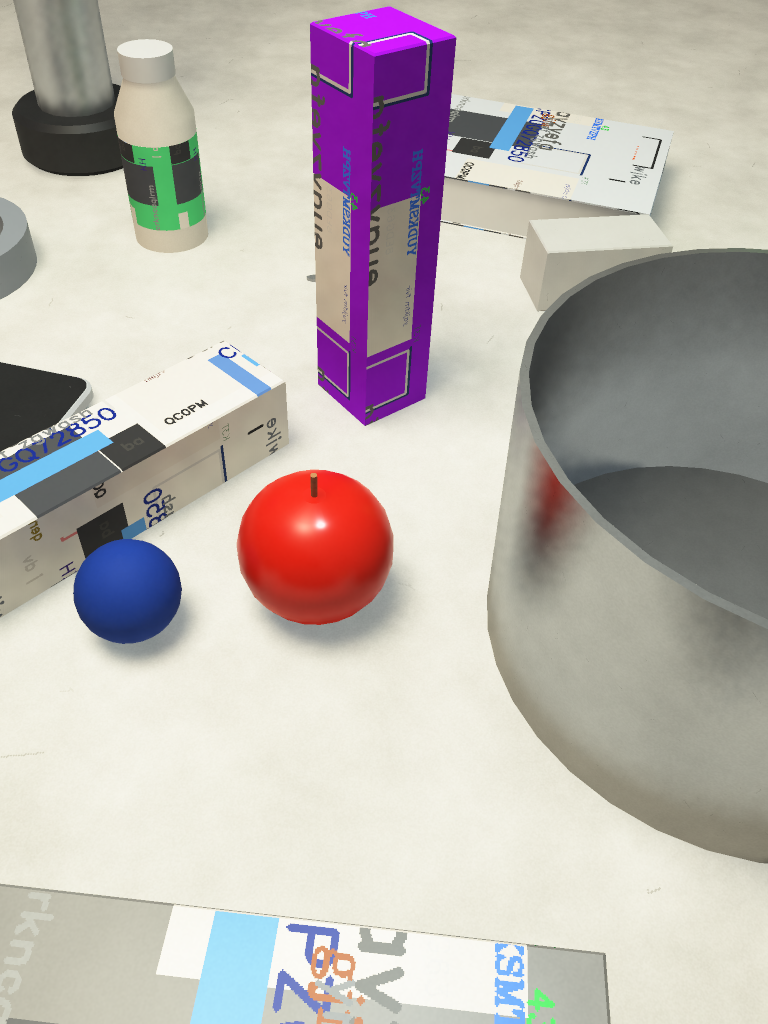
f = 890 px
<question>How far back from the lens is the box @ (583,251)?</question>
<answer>Roughly 0.496 m</answer>
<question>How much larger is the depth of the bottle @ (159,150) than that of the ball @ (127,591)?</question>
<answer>Roughly 0.188 m</answer>
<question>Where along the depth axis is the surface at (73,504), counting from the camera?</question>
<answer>Roughly 0.348 m</answer>
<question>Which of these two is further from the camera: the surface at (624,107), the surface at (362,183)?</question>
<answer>The surface at (624,107)</answer>
